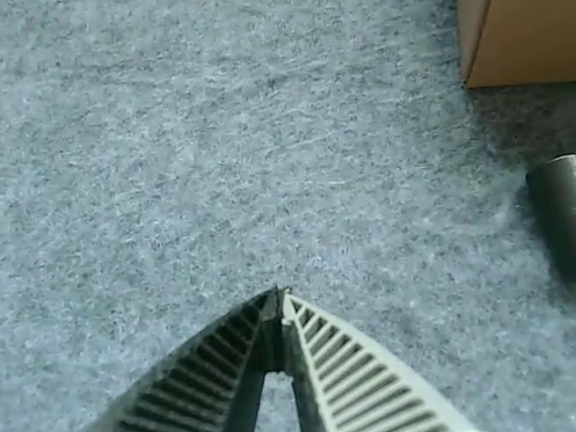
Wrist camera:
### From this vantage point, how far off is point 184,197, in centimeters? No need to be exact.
19cm

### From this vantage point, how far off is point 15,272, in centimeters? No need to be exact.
19cm

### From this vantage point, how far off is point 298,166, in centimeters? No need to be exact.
18cm

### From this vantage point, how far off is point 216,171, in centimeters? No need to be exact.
19cm

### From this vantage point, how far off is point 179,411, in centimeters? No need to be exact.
9cm

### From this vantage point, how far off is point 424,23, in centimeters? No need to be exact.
19cm

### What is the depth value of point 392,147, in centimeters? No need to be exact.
18cm

